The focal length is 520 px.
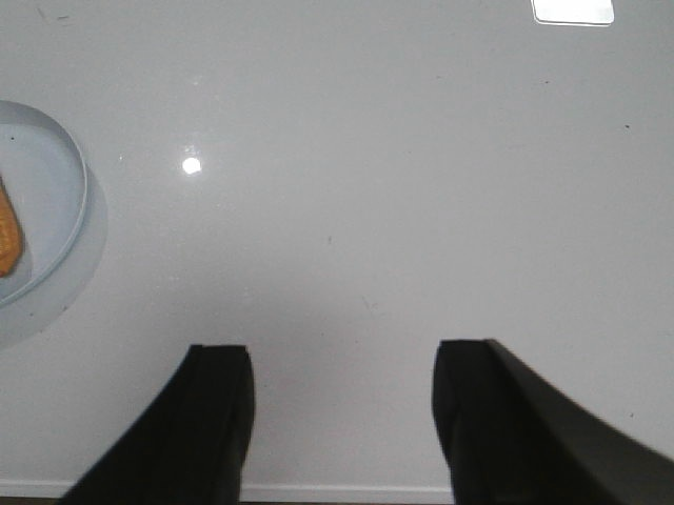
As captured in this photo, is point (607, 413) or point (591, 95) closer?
point (607, 413)

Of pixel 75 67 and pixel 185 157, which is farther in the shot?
pixel 75 67

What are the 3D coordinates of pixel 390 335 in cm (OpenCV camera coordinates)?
(4.2, 7.0, 38.3)

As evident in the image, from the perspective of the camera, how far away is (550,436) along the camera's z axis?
7.7 cm

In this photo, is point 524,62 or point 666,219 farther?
point 524,62

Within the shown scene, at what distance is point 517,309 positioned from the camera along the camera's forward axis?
0.39m

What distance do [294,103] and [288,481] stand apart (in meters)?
0.30

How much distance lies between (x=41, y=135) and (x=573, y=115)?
45.8cm

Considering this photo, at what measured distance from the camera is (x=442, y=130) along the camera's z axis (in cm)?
45.2

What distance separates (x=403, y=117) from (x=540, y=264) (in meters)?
0.17

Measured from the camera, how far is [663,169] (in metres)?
0.44

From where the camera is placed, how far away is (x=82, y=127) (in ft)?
1.45

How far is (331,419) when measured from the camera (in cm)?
35.9

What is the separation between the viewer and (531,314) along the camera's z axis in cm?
39.2

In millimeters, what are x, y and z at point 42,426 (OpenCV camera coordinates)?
(-196, 126, 353)

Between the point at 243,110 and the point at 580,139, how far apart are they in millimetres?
293

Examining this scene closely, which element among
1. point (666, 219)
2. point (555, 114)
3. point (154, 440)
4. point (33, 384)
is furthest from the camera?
point (555, 114)

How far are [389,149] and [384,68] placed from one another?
0.09 metres

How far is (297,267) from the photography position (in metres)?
0.40

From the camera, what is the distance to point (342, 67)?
475mm

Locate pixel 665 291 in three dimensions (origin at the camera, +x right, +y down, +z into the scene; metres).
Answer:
(0.254, 0.040, 0.401)

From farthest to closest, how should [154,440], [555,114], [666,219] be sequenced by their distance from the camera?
[555,114]
[666,219]
[154,440]
